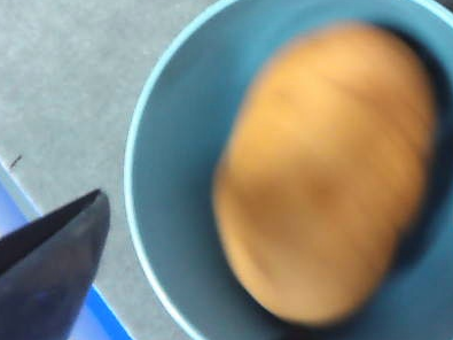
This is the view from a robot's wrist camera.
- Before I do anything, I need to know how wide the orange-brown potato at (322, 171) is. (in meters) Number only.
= 0.066
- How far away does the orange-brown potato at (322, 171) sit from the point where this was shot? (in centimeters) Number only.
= 14.9
